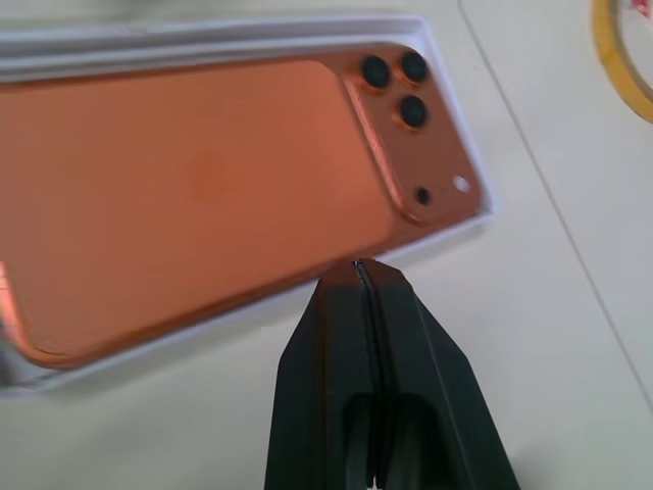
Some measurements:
What is the distance between the camera and the spot at x=607, y=339?
A. 13.5 cm B. 23.1 cm C. 7.9 cm D. 39.7 cm
B
Guess how far the spot at x=557, y=191 is from the lens.
A. 15.1 cm B. 23.8 cm
B
From the camera, how far is the spot at x=96, y=343?
A. 21.7 cm B. 14.8 cm C. 10.1 cm D. 31.7 cm
C
